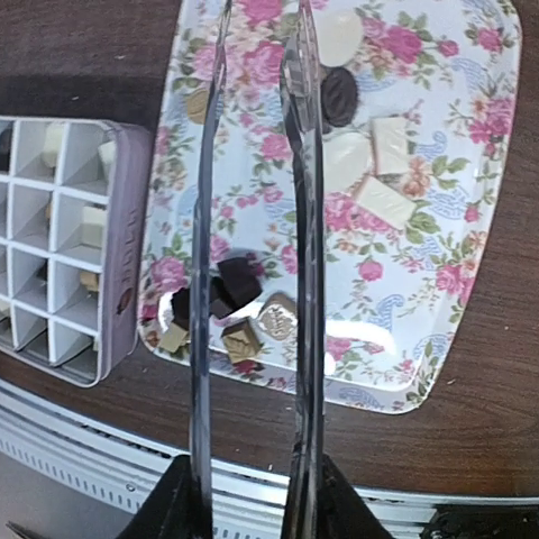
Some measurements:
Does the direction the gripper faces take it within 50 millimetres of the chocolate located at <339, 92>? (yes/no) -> No
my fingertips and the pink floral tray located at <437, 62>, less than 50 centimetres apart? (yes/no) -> Yes
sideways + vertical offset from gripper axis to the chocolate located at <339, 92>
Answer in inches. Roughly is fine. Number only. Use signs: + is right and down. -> [2, -4]
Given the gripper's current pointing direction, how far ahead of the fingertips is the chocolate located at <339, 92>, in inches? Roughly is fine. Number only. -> 6
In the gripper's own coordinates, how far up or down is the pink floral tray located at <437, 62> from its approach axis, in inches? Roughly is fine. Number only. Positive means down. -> -5
